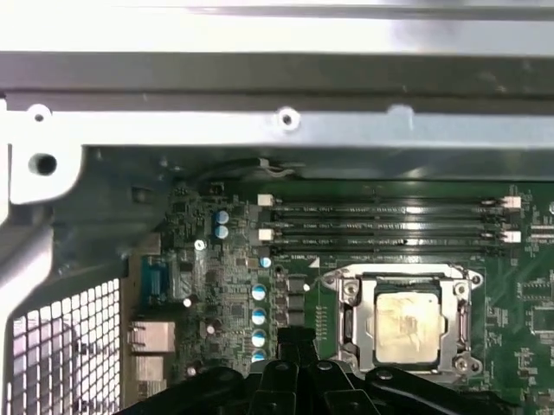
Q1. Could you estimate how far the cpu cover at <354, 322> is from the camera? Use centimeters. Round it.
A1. That's 21 cm.

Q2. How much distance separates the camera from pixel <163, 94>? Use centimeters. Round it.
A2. The depth is 7 cm.

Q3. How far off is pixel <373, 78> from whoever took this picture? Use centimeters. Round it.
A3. It's about 7 cm away.

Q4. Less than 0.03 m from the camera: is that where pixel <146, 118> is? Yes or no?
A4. No.

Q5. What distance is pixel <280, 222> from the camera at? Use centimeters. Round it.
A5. 21 cm.

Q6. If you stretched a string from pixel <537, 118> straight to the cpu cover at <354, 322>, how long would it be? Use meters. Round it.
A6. Roughly 0.17 m in a straight line.

